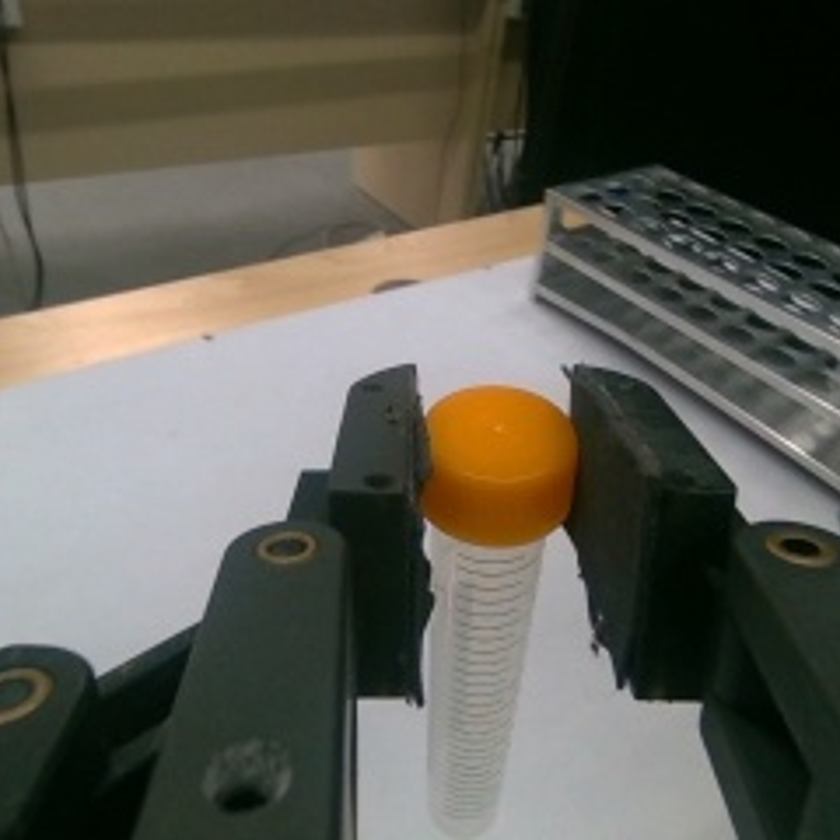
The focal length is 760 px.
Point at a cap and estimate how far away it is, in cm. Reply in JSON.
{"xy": [498, 463], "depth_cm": 9.1}
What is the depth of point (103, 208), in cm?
206.7
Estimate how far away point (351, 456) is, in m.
0.084
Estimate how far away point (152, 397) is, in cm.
37.3
